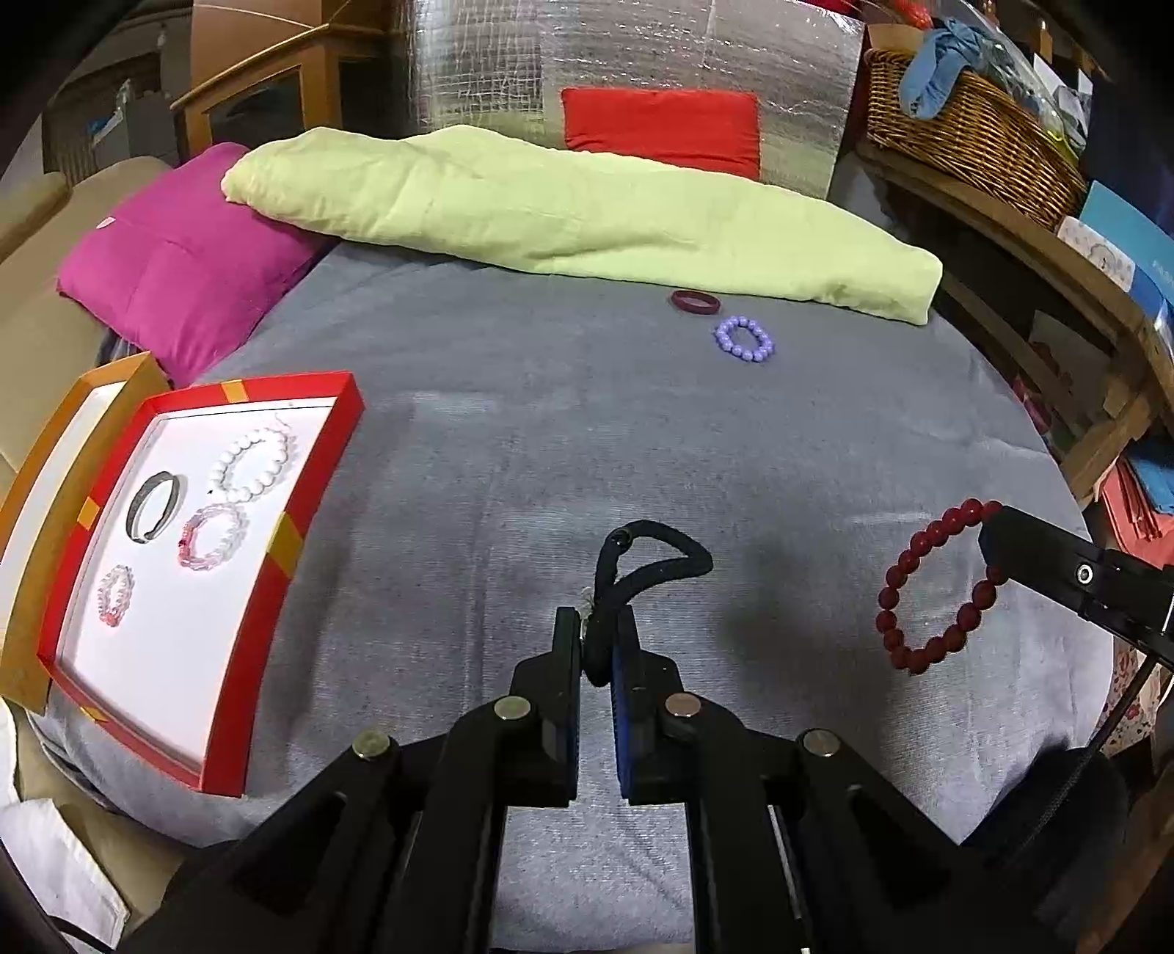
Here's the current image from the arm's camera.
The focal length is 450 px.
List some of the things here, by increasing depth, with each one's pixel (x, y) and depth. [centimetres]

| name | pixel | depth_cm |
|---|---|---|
| red box | [272, 572] | 18.5 |
| white bead bracelet | [277, 439] | 25.5 |
| purple bead bracelet | [765, 349] | 34.9 |
| yellow-green rolled blanket | [478, 194] | 36.6 |
| maroon bracelet | [688, 301] | 39.4 |

